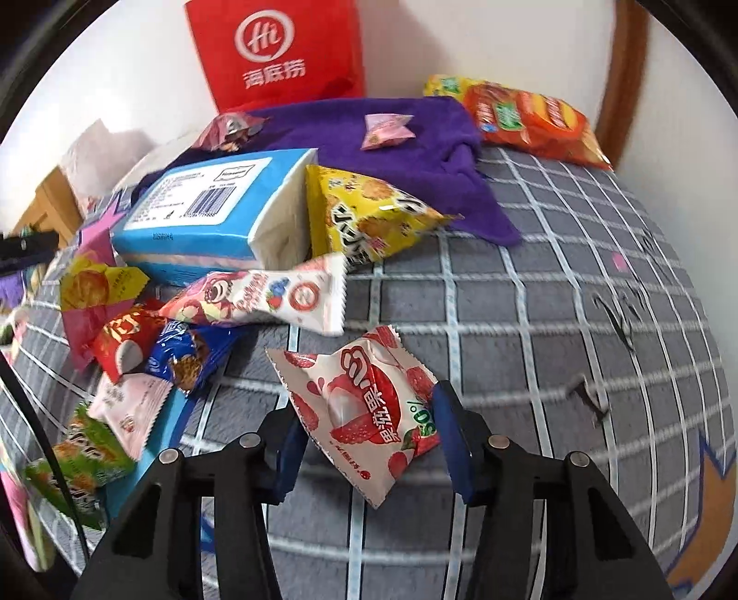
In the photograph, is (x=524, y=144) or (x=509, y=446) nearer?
(x=509, y=446)

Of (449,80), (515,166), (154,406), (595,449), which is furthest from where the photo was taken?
(449,80)

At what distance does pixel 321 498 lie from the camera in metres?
0.104

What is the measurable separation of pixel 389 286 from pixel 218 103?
429 millimetres

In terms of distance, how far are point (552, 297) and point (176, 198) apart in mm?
254

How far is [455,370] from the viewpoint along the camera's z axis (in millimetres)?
136

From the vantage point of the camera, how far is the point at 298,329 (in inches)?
5.99

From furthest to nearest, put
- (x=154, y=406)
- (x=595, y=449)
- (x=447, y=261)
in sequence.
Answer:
(x=447, y=261) → (x=154, y=406) → (x=595, y=449)

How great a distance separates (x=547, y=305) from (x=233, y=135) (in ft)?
1.184

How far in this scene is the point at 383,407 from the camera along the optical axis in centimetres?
9.9

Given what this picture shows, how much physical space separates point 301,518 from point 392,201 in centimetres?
15.8

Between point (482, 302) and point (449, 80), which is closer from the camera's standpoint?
point (482, 302)

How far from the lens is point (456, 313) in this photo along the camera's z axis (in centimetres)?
15.3

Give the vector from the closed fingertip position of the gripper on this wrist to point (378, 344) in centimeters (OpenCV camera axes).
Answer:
(0.0, -2.5, -1.8)

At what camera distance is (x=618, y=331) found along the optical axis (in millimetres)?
136

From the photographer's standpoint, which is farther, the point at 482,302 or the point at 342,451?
the point at 482,302

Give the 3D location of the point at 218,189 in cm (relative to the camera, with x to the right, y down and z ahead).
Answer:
(-9.4, -7.4, 14.1)

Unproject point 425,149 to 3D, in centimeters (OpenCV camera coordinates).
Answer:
(5.2, -16.8, 25.4)

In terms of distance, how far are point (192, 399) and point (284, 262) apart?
0.097 metres

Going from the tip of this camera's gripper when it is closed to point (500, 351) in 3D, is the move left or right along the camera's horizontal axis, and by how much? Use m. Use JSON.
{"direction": "right", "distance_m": 0.065}

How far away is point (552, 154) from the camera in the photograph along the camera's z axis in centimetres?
25.1

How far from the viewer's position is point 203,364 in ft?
0.438

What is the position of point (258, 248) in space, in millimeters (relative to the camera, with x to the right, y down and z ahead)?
(-56, -32, 127)

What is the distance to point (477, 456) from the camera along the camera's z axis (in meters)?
0.070

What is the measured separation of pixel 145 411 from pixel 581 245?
1.053ft

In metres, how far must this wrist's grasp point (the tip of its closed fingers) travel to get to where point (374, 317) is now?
0.043

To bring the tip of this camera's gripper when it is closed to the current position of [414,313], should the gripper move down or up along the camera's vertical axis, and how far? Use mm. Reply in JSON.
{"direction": "up", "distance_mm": 37}
